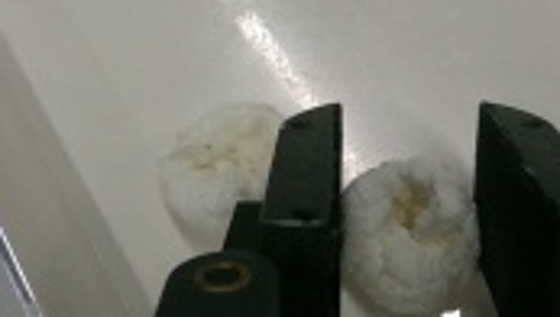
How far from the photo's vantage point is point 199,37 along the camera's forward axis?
0.137 m

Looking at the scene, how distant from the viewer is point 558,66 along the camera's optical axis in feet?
0.402

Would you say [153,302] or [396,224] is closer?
[396,224]

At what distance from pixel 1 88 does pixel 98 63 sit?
18 millimetres

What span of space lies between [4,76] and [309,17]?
0.059 metres

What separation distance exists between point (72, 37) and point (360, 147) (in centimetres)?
6.2

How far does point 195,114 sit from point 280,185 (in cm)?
5.4

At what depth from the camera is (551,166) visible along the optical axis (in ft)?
0.247

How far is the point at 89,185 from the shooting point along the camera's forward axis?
0.126 metres

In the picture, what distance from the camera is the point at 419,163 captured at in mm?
91

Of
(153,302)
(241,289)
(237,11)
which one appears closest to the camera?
(241,289)

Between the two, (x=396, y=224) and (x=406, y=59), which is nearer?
(x=396, y=224)

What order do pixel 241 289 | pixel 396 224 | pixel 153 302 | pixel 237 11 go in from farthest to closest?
pixel 237 11
pixel 153 302
pixel 396 224
pixel 241 289

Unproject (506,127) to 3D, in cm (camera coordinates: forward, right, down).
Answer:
(8.5, 2.8, -0.4)

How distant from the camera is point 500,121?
0.282 ft

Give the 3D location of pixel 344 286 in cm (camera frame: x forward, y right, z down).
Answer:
(11.0, 1.0, 2.0)

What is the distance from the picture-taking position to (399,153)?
119mm

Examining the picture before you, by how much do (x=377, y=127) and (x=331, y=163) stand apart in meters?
0.042

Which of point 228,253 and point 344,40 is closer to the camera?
point 228,253

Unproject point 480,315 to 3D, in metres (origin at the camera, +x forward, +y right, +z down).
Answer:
(0.105, 0.030, 0.024)

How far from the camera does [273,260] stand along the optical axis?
0.073m

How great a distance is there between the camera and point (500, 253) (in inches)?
3.26

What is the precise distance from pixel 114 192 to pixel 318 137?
0.049 metres
